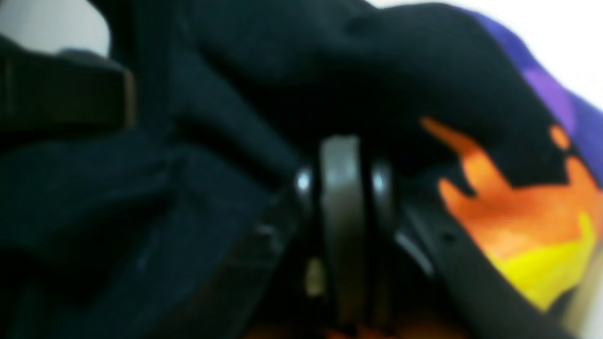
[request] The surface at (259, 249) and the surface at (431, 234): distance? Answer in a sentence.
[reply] It comes to 1.3 in.
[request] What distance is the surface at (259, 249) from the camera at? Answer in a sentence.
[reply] Its depth is about 3.2 in.
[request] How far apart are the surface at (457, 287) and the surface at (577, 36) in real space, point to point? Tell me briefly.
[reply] ~4.4 in
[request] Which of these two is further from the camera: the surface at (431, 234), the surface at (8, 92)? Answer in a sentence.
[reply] The surface at (8, 92) sits farther back.
